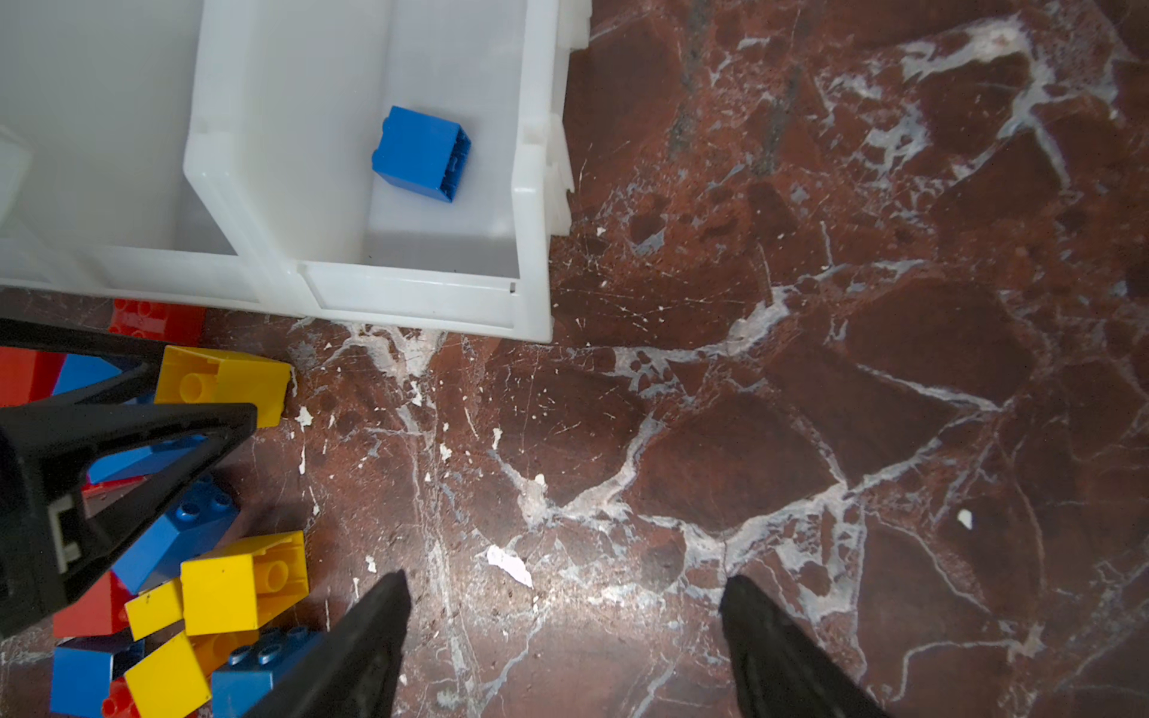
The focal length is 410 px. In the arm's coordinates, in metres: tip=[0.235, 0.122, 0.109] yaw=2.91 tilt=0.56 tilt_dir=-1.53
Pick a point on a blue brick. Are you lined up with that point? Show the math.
Blue brick: at (189, 529)
Spot straight below the gripper: (592, 488)
Error right in the picture ≈ -0.195 m
Error up in the picture ≈ -0.018 m
Picture right, in the arm's axes = (cos(yaw), sin(yaw)) = (cos(2.91), sin(2.91)) = (-0.973, 0.230)
Picture up, in the arm's axes = (-sin(yaw), cos(yaw)) = (-0.230, -0.973)
Move = error right × picture right + error up × picture up = -0.195 × (-0.973, 0.230) + (-0.018) × (-0.230, -0.973) = (0.194, -0.027) m
Target = tip + move = (0.235, 0.122) + (0.194, -0.027) = (0.429, 0.095) m
Distance to move = √(0.194² + (-0.027)²) = 0.196 m
Lined up (within 0.02 m)? 0.196 ≥ 0.02, so no
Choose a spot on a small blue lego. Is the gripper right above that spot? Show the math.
Small blue lego: at (425, 145)
Spot straight below the gripper: (592, 488)
Error right in the picture ≈ -0.077 m
Error up in the picture ≈ 0.156 m
Picture right, in the arm's axes = (cos(yaw), sin(yaw)) = (cos(2.91), sin(2.91)) = (-0.973, 0.230)
Picture up, in the arm's axes = (-sin(yaw), cos(yaw)) = (-0.230, -0.973)
Move = error right × picture right + error up × picture up = -0.077 × (-0.973, 0.230) + 0.156 × (-0.230, -0.973) = (0.039, -0.169) m
Target = tip + move = (0.235, 0.122) + (0.039, -0.169) = (0.274, -0.047) m
Distance to move = √(0.039² + (-0.169)²) = 0.173 m
Lined up (within 0.02 m)? 0.173 ≥ 0.02, so no
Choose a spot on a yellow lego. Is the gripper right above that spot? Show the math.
Yellow lego: at (201, 375)
Spot straight below the gripper: (592, 488)
Error right in the picture ≈ -0.176 m
Error up in the picture ≈ 0.052 m
Picture right, in the arm's axes = (cos(yaw), sin(yaw)) = (cos(2.91), sin(2.91)) = (-0.973, 0.230)
Picture up, in the arm's axes = (-sin(yaw), cos(yaw)) = (-0.230, -0.973)
Move = error right × picture right + error up × picture up = -0.176 × (-0.973, 0.230) + 0.052 × (-0.230, -0.973) = (0.159, -0.091) m
Target = tip + move = (0.235, 0.122) + (0.159, -0.091) = (0.394, 0.031) m
Distance to move = √(0.159² + (-0.091)²) = 0.183 m
Lined up (within 0.02 m)? 0.183 ≥ 0.02, so no
